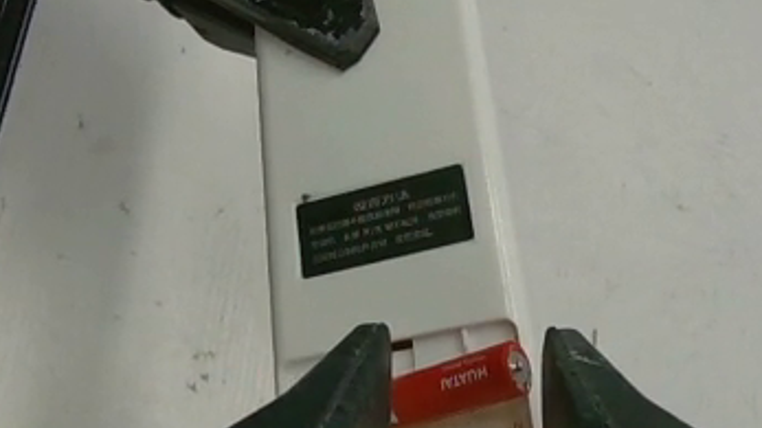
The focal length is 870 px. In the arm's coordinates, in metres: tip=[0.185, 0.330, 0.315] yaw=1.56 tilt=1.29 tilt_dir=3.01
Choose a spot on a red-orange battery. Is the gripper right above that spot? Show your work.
Red-orange battery: at (492, 376)
Spot straight below the gripper: (436, 369)
Error right in the picture ≈ 0.008 m
Error up in the picture ≈ -0.002 m
Picture right, in the arm's axes = (cos(yaw), sin(yaw)) = (cos(1.56), sin(1.56)) = (0.011, 1.000)
Picture up, in the arm's axes = (-sin(yaw), cos(yaw)) = (-1.000, 0.011)
Move = error right × picture right + error up × picture up = 0.008 × (0.011, 1.000) + (-0.002) × (-1.000, 0.011) = (0.002, 0.008) m
Goal = tip + move = (0.185, 0.330) + (0.002, 0.008) = (0.187, 0.338) m
Distance to move = √(0.002² + 0.008²) = 0.008 m
Lined up (within 0.02 m)? 0.008 < 0.02, so yes
